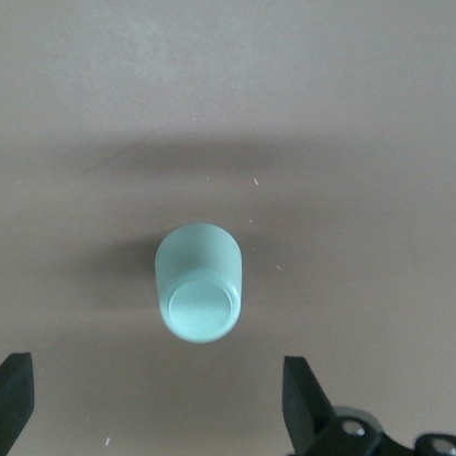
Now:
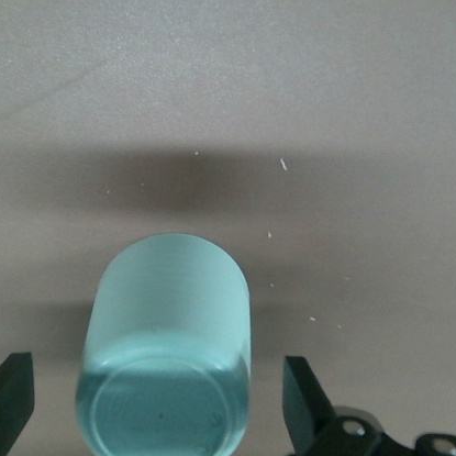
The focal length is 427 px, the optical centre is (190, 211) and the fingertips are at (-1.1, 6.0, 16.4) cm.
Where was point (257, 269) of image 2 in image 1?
[246, 241]
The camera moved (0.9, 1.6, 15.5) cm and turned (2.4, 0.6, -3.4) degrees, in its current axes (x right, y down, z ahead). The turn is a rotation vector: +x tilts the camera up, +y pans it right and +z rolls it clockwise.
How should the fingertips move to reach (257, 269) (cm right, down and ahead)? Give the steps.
In image 1: (246, 241)
Lens distortion: small
Corrected for the turn = (246, 241) rotated by (-2.4, -0.6, 3.4) degrees = (239, 262)
Parallax in x = 239 - 257 = -18 px
Pixels from centre = 239 - 190 = 49 px
Depth = (focal length * move right - pixels from centre * move ahead) / parallax = (427 * 0.9 - 49 * 15.5) / (-18) = (384.3 - 759.5) / (-18) = -375.2 / (-18) = 20.8 cm
Right of the camera = (x - centre x) * depth / focal length = (257 - 190) * 20.8 / 427 = 3.3 cm
Down from the camera = (y - centre y) * depth / focal length = (269 - 211) * 20.8 / 427 = 2.8 cm
Offset = (right, down, depth) - fingertips = (3.3, 2.8, 20.8) - (-1.1, 6.0, 16.4) = (4.4, -3.2, 4.4) cm
Between the fingers? no
